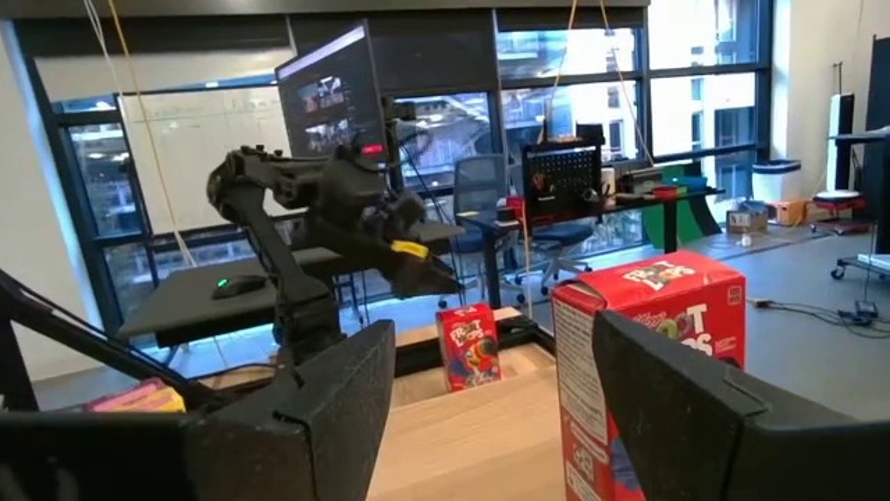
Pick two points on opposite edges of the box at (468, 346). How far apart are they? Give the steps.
True span ≈ 7.6 cm
Endpoints: (443, 352), (496, 341)
Apparent span = √((496 − 443)² + (352 − 341)²) = 54 px
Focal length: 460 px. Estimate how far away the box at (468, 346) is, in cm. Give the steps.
Distance = focal length × true span ÷ apparent span = 460 × 7.6 ÷ 54 = 64.7 cm
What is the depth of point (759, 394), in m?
0.065
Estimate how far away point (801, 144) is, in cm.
437.5
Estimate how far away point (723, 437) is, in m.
0.062
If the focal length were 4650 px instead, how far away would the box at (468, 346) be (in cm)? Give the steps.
Distance = focal length × true span ÷ apparent span = 4650 × 7.6 ÷ 54 = 654.4 cm
